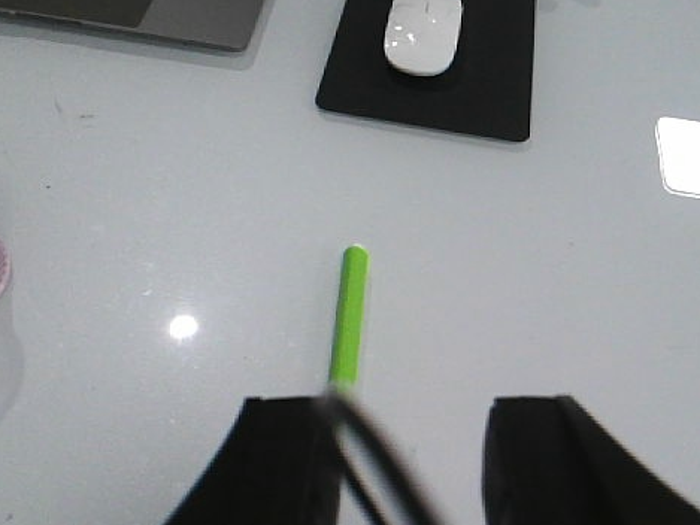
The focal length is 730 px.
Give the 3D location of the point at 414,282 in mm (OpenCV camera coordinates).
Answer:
(41, 13, 465)

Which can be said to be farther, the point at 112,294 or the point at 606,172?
the point at 606,172

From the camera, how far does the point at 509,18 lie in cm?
63.6

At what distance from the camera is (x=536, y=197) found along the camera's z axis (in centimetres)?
51.4

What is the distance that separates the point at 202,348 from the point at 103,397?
57 mm

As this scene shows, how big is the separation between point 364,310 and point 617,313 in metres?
0.160

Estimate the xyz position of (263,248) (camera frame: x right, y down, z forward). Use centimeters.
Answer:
(-5.5, -0.9, 47.5)

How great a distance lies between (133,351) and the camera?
42.6 centimetres

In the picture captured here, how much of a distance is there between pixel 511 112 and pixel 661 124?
0.121 m

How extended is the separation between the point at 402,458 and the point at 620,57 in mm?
409

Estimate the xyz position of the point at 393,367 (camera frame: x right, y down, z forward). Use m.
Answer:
(0.025, 0.061, 0.428)

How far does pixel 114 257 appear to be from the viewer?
464 millimetres

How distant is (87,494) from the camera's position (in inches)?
14.84

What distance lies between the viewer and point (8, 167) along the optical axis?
19.74 inches

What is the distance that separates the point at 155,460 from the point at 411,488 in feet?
0.435

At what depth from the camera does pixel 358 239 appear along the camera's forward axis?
0.483 metres

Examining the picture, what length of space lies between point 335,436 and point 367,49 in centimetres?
52.6

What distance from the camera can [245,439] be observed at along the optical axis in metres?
0.100

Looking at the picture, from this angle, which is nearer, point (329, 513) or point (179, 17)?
point (329, 513)

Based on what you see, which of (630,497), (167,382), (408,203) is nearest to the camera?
(630,497)

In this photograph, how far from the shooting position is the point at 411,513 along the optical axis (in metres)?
0.376

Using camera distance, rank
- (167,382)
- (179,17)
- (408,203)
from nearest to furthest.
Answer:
(167,382), (408,203), (179,17)

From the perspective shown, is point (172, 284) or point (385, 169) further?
point (385, 169)
